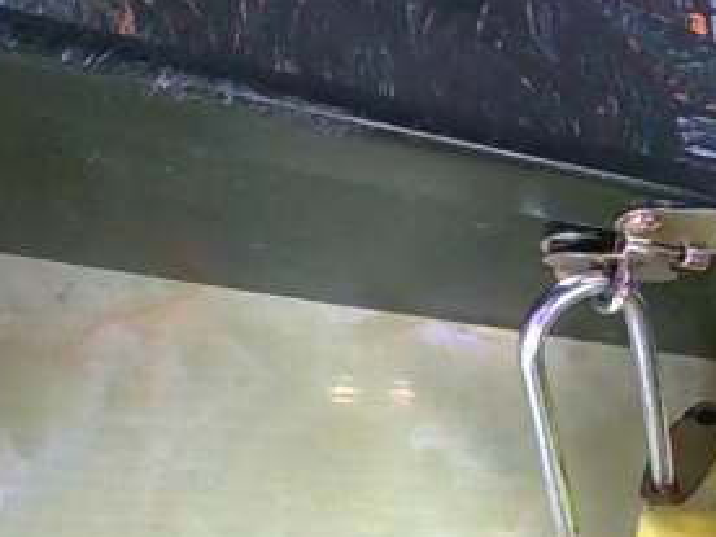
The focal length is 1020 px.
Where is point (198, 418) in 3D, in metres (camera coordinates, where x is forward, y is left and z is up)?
(0.191, 0.029, -0.028)

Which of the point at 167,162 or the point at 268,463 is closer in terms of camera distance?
the point at 167,162

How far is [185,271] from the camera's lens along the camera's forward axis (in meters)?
0.191

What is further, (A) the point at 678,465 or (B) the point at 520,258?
(A) the point at 678,465

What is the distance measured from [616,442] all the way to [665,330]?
28 millimetres

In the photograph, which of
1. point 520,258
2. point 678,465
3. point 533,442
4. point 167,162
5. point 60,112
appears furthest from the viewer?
point 533,442

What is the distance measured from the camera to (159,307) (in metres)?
0.194

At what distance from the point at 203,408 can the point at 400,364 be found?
4.1 cm

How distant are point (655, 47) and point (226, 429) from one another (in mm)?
104

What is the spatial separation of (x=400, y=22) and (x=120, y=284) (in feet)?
0.293

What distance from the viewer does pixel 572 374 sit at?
0.720 ft

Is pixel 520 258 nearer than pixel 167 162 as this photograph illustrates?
No

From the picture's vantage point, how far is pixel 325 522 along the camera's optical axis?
19.4 centimetres

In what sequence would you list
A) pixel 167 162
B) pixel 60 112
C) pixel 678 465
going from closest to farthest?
pixel 60 112 → pixel 167 162 → pixel 678 465

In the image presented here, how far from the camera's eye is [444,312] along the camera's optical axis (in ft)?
0.682

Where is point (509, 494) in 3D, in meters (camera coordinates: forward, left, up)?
(0.207, -0.031, -0.046)

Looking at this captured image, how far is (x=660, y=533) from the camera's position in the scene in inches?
6.89

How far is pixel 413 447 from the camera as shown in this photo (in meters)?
0.203

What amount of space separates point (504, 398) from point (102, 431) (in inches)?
3.17

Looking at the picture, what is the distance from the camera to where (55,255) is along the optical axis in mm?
187

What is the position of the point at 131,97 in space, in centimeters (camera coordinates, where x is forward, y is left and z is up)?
(11.6, 2.5, 1.9)

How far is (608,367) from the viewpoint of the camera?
0.223m
